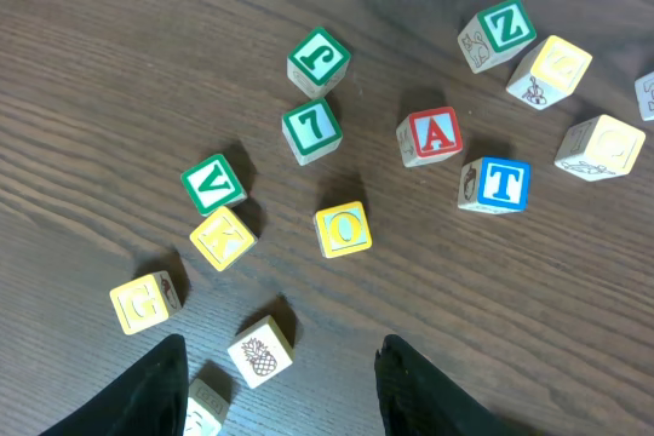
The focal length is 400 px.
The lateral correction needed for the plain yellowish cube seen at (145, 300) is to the left.
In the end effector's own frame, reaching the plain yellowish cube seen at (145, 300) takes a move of 8.2 cm left, 8.1 cm down and 12.5 cm forward.
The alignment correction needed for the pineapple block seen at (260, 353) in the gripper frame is 1.0 cm left and 10.6 cm down.
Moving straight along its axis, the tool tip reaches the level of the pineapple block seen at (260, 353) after 10.8 cm.
